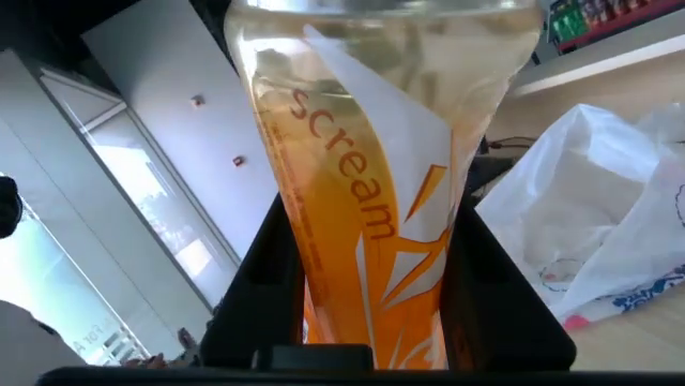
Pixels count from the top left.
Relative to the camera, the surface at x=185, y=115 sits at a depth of 3.44m.
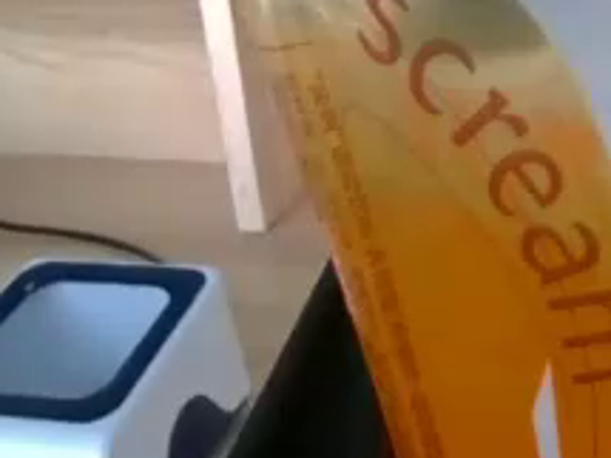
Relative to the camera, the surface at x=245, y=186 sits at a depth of 0.57m.
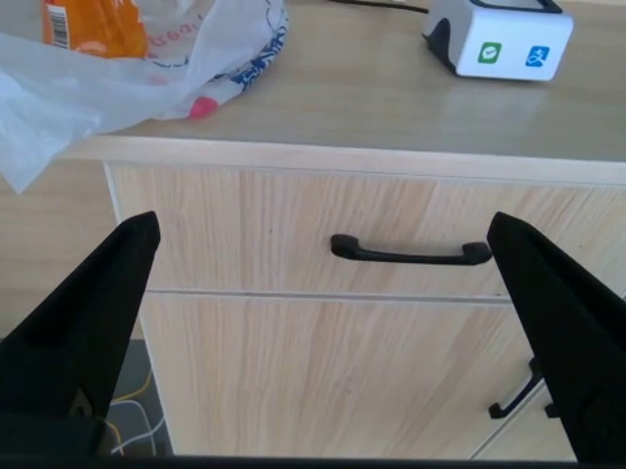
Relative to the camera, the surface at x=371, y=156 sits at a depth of 0.28m.
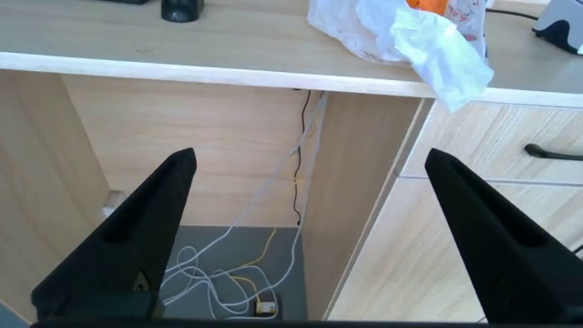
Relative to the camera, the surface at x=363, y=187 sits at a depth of 0.55m.
